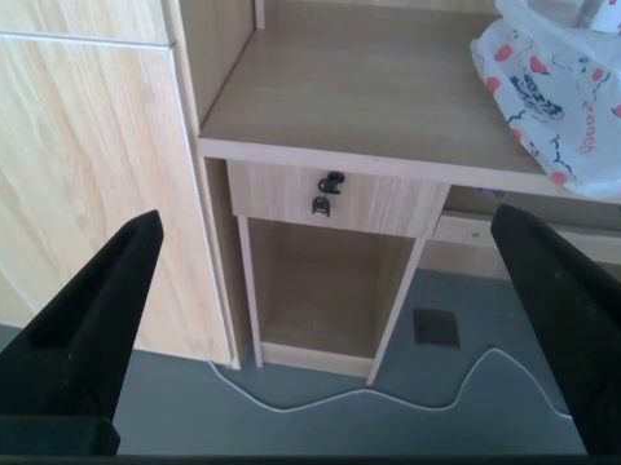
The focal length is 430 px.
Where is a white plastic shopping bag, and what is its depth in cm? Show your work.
Location: (594, 91)
Edge pixels: (585, 30), (585, 194)
Apparent size = 194 − 30 = 164 px
Physical size ≈ 17.1 cm
Depth = focal length × physical size / apparent size = 430 × 17.1 / 164 = 44.8 cm
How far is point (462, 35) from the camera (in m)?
0.738
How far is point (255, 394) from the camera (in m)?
1.035
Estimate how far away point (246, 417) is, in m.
1.003
